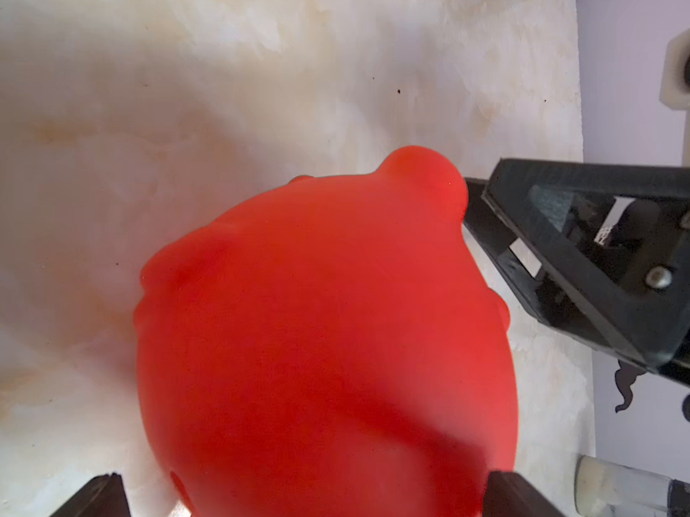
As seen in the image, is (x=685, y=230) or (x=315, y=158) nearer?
(x=685, y=230)

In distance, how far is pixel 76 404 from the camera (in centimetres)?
12.1

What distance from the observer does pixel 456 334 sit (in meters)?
0.100

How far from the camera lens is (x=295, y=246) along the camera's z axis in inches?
3.85

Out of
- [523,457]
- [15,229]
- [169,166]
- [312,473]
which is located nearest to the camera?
[312,473]

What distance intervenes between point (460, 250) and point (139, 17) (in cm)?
13.1

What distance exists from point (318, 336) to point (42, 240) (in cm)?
9.0

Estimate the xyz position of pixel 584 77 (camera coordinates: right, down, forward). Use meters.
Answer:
(0.351, -0.252, 0.672)

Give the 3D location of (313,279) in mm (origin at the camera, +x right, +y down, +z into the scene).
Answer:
(-7, 4, 95)

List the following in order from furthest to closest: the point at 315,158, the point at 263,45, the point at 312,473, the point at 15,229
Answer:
the point at 315,158 > the point at 263,45 > the point at 15,229 > the point at 312,473

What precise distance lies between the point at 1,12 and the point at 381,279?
0.419 ft

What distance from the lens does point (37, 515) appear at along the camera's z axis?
0.112 meters

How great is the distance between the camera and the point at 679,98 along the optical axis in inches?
7.95

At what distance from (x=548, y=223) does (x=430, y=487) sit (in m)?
0.109

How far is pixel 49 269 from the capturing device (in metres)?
0.117

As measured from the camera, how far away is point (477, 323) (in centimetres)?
10.5

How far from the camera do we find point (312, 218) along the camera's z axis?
0.103 metres

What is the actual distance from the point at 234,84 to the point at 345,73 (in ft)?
0.253

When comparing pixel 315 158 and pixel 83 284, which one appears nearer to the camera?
pixel 83 284

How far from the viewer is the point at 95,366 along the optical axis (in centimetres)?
12.6

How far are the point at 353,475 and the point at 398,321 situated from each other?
0.103 feet

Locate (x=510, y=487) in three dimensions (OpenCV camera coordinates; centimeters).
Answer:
(3.3, 4.4, 9.0)

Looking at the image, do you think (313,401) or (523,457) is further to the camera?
(523,457)
